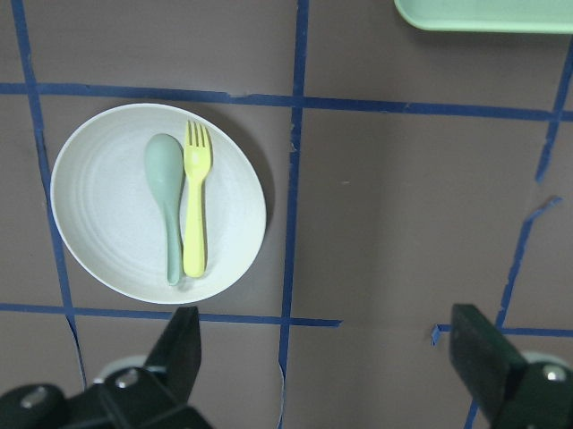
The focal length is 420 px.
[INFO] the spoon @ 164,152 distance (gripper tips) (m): 0.278
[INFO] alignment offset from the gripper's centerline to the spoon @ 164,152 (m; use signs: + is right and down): -0.136, -0.046
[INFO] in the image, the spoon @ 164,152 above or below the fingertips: above
